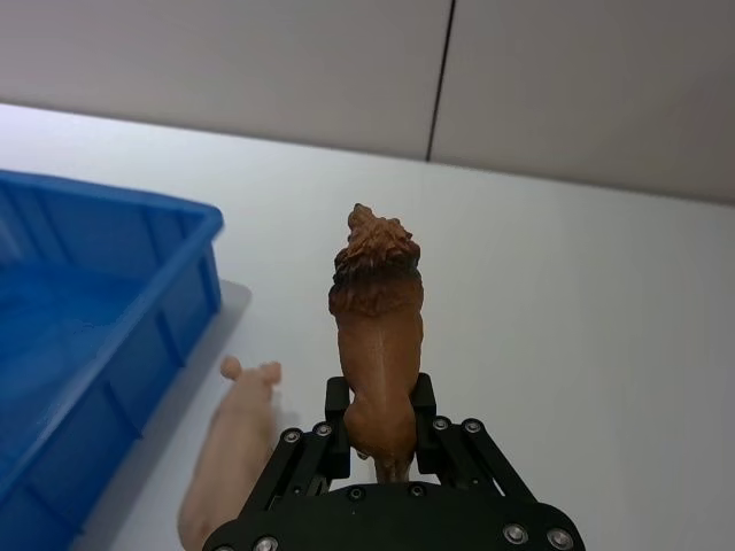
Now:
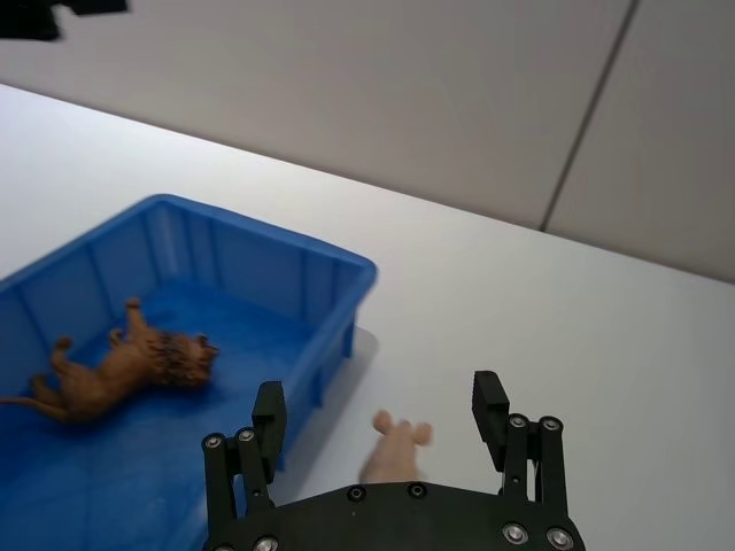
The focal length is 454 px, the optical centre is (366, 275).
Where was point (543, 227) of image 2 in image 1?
[428, 158]
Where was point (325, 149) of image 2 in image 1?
[192, 105]
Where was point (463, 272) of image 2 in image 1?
[343, 212]
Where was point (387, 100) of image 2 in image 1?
[244, 42]
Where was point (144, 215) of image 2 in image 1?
out of view
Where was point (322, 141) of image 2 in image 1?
[186, 97]
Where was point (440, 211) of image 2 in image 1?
[320, 155]
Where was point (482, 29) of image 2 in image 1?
out of view
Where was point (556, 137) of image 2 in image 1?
[420, 61]
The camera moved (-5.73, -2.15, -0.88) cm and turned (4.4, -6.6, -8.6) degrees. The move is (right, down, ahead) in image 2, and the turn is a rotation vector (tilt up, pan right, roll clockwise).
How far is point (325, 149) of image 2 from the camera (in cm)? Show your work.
In image 1: (192, 105)
Lens distortion: small
Corrected for the turn = (192, 105) rotated by (-4.4, 6.6, 8.6) degrees = (276, 130)
Shift in x = 276 - 325 = -49 px
Pixels from centre = 276 - 366 = -90 px
Depth = (focal length * move right - pixels from centre * move ahead) / shift = (454 * (-5.73) - (-90) * (-0.88)) / (-49) = (-2601.42 - 79.2) / (-49) = -2680.62 / (-49) = 54.7 cm
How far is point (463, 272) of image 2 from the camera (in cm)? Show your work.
In image 1: (343, 212)
Lens distortion: small
Corrected for the turn = (343, 212) rotated by (-4.4, 6.6, 8.6) degrees = (402, 248)
Shift in x = 402 - 463 = -61 px
Pixels from centre = 402 - 366 = 36 px
Depth = (focal length * move right - pixels from centre * move ahead) / shift = (454 * (-5.73) - 36 * (-0.88)) / (-61) = (-2601.42 - (-31.68)) / (-61) = -2569.74 / (-61) = 42.1 cm
